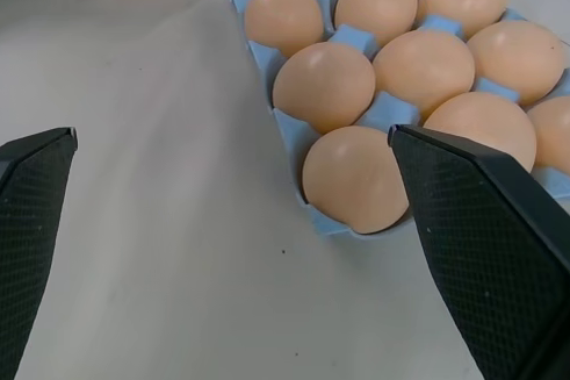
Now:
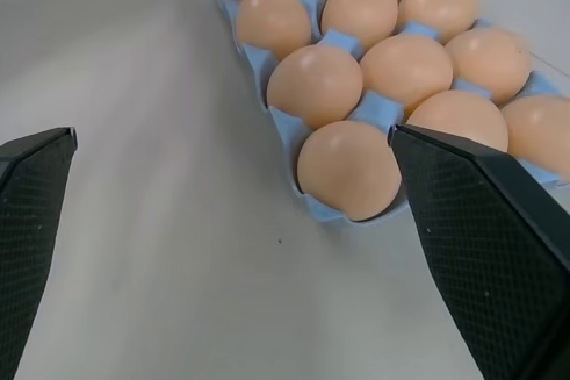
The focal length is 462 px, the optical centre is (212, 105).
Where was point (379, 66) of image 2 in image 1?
[393, 65]
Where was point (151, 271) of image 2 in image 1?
[146, 282]
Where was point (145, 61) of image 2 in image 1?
[151, 58]
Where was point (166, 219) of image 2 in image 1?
[164, 227]
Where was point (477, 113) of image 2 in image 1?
[500, 117]
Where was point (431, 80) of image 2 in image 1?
[450, 80]
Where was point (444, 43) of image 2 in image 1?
[466, 38]
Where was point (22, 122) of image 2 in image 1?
[25, 123]
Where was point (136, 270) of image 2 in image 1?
[131, 281]
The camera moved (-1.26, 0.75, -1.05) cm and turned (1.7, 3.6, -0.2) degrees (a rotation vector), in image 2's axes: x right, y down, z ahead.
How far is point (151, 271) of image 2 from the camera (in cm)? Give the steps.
Match in image 1: (146, 282)
Lens distortion: small
Without the rotation = (146, 282) rotated by (-1.7, -3.6, 0.2) degrees = (114, 300)
Parallax in x = 114 - 151 = -37 px
Pixels from centre = 114 - 212 = -98 px
Depth = (focal length * move right - pixels from centre * move ahead) / parallax = (462 * (-1.26) - (-98) * (-1.05)) / (-37) = (-582.12 - 102.9) / (-37) = -685.02 / (-37) = 18.5 cm
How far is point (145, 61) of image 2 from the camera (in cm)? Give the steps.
Match in image 1: (151, 58)
Lens distortion: small
Without the rotation = (151, 58) rotated by (-1.7, -3.6, 0.2) degrees = (122, 71)
Parallax in x = 122 - 145 = -23 px
Pixels from centre = 122 - 212 = -90 px
Depth = (focal length * move right - pixels from centre * move ahead) / parallax = (462 * (-1.26) - (-90) * (-1.05)) / (-23) = (-582.12 - 94.5) / (-23) = -676.62 / (-23) = 29.4 cm
